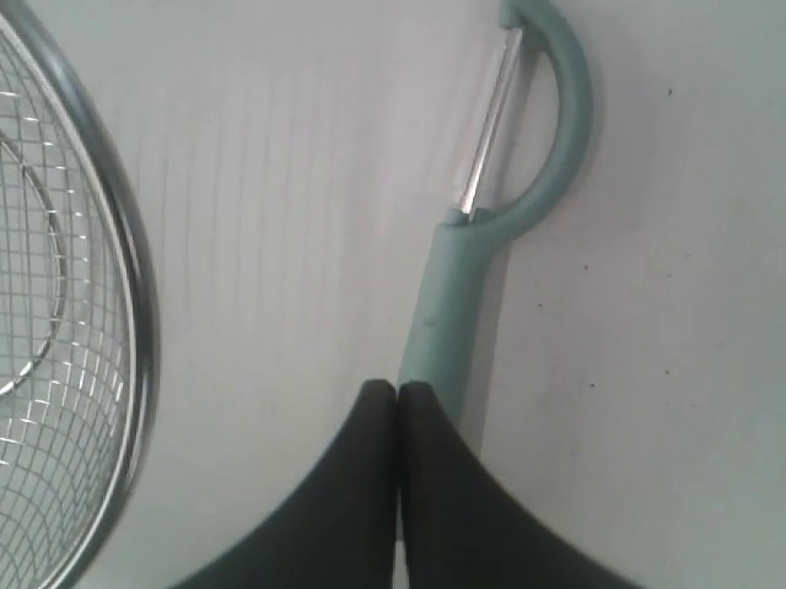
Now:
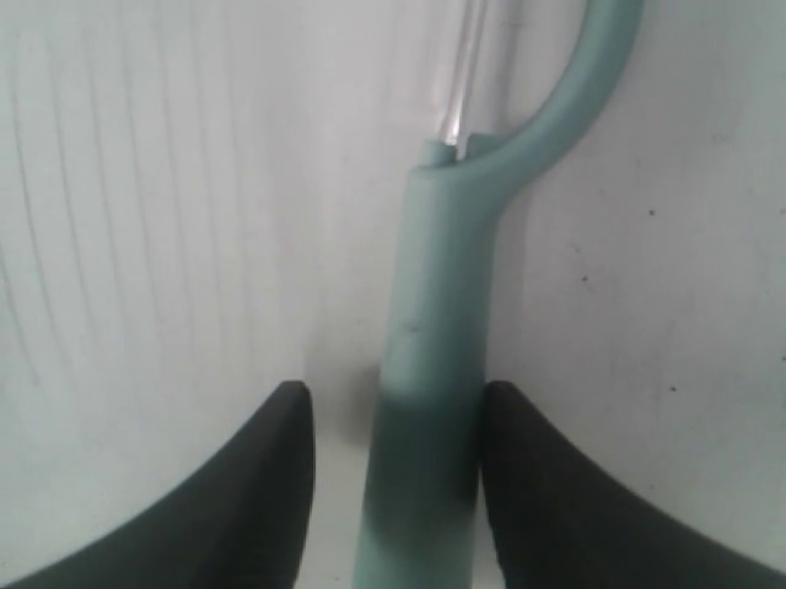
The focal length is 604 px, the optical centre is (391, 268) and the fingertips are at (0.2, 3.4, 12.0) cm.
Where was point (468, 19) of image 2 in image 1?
[483, 137]
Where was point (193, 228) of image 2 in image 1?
[292, 246]
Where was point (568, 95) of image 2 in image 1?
[539, 190]
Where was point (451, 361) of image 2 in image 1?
[450, 354]
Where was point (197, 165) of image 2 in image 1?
[302, 205]
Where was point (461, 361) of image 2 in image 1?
[457, 353]
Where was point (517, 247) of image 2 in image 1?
[499, 282]
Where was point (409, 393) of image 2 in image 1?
[422, 370]
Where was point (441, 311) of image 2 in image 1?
[447, 319]
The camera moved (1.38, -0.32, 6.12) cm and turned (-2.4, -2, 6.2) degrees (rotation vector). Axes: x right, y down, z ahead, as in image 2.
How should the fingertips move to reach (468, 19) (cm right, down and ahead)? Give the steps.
Same point in image 1: (483, 137)
Lens distortion: small
With the camera's turn undone = (483, 137) rotated by (2.4, 2, -6.2) degrees = (489, 99)
Shift in y = 99 - 19 = 80 px
Pixels from centre = 99 - 268 = -169 px
Depth = (focal length * move down - pixels from centre * move ahead) / shift = (604 * (-0.32) - (-169) * 6.12) / 80 = (-193.28 - (-1034.28)) / 80 = 841 / 80 = 10.5 cm
Right of the camera = (x - centre x) * depth / focal length = (468 - 391) * 10.5 / 604 = 1.3 cm
Down from the camera = (y - centre y) * depth / focal length = (19 - 268) * 10.5 / 604 = -4.3 cm
Offset = (right, down, depth) - fingertips = (1.3, -4.3, 10.5) - (0.2, 3.4, 12.0) = (1.1, -7.7, -1.5) cm
Would the fingertips close on that exact spot? no
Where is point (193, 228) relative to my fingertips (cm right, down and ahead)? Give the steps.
Same point in image 1: (292, 246)
Lens distortion: small
With the camera's turn undone = (292, 246) rotated by (2.4, 2, -6.2) degrees = (310, 231)
Shift in x = 310 - 193 = 117 px
Pixels from centre = 310 - 391 = -81 px
Depth = (focal length * move right - pixels from centre * move ahead) / shift = (604 * 1.38 - (-81) * 6.12) / 117 = (833.52 - (-495.72)) / 117 = 1329.24 / 117 = 11.4 cm
Right of the camera = (x - centre x) * depth / focal length = (193 - 391) * 11.4 / 604 = -3.7 cm
Down from the camera = (y - centre y) * depth / focal length = (228 - 268) * 11.4 / 604 = -0.8 cm
Offset = (right, down, depth) - fingertips = (-3.7, -0.8, 11.4) - (0.2, 3.4, 12.0) = (-3.9, -4.2, -0.6) cm
Would the fingertips close on that exact spot? no
